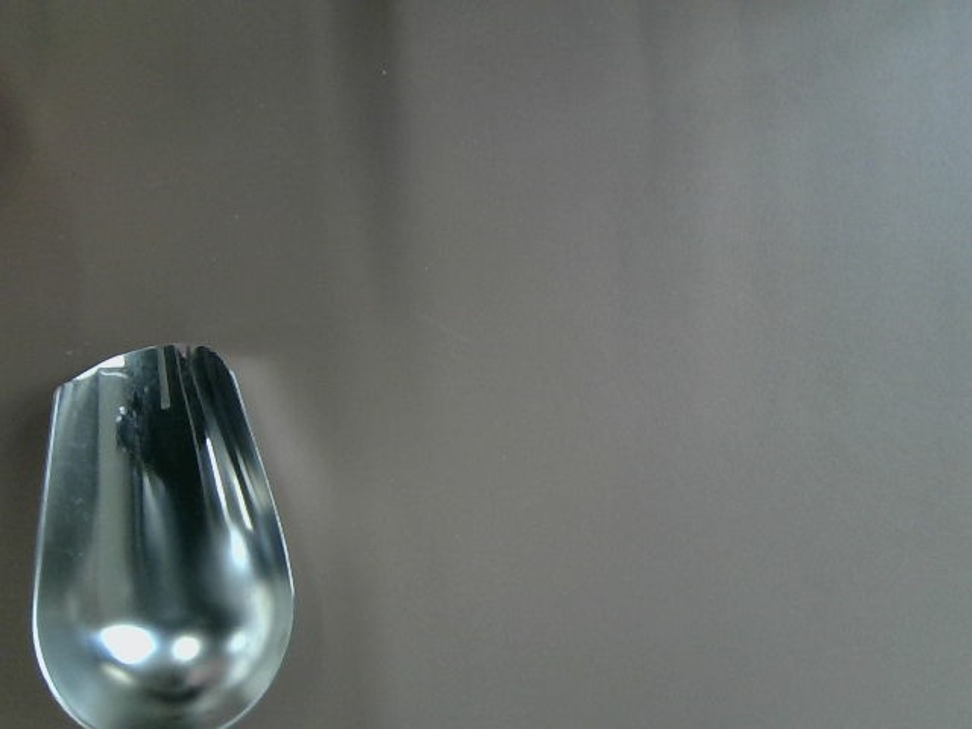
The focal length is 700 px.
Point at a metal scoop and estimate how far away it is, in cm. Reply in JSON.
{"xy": [163, 588], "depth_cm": 26.7}
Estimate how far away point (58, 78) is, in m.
0.28
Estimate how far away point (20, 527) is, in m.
0.29
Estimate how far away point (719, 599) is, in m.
0.30
